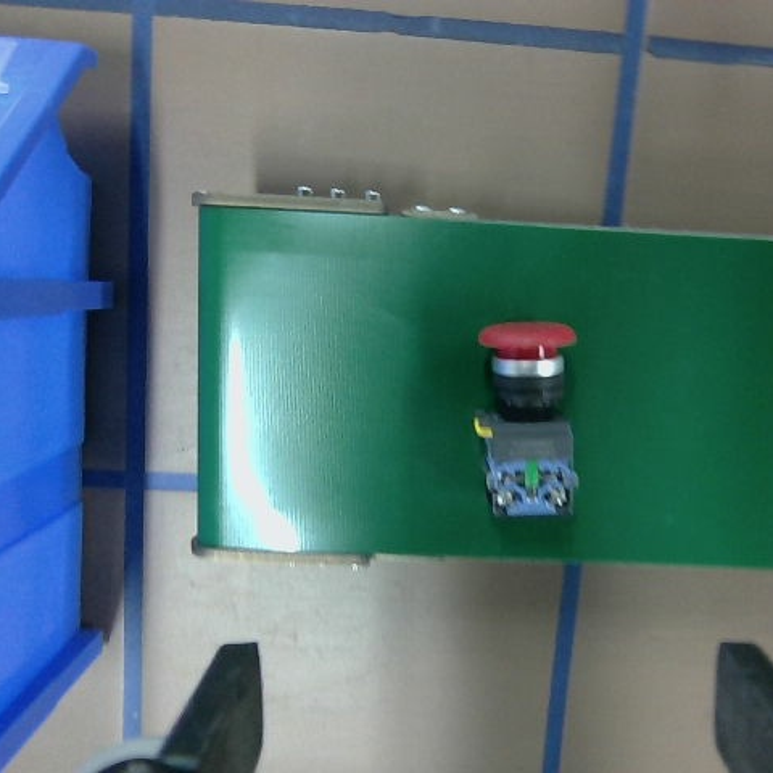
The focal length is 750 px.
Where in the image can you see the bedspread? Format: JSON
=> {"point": null}
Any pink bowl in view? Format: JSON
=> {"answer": false}
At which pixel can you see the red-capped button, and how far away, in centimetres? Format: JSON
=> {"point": [529, 422], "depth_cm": 31}
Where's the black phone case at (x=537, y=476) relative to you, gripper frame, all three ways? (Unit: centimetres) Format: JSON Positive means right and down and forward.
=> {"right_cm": null, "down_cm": null, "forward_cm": null}
